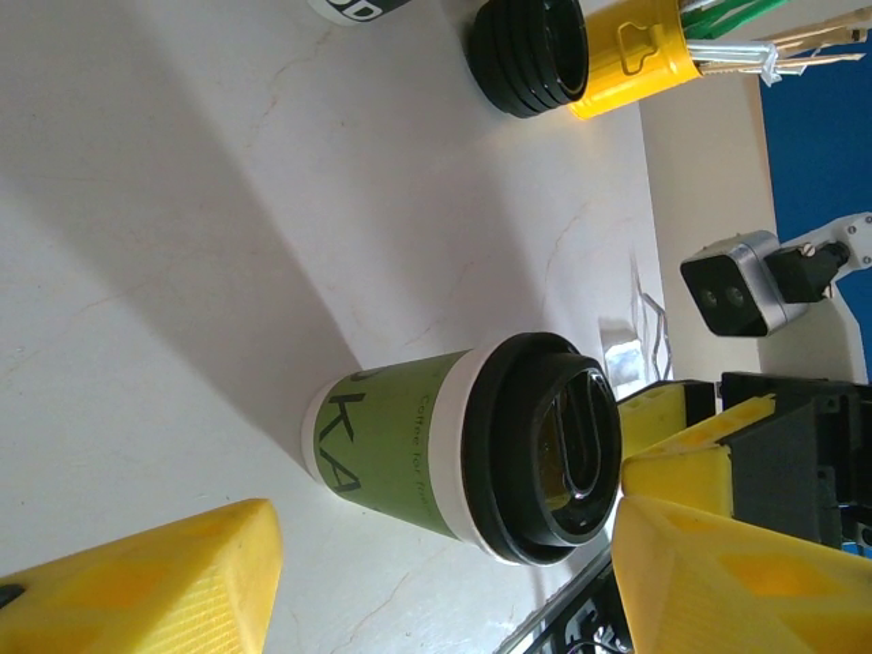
**Question:** How much do the fingers need to go left or right to get in line with the cup located at (x=409, y=438) in m?
**Answer:** 0.012 m to the left

**Question:** How far back from the lens is the cup located at (x=409, y=438)?
A) 0.201 m
B) 0.041 m
C) 0.119 m
D) 0.070 m
**Answer:** A

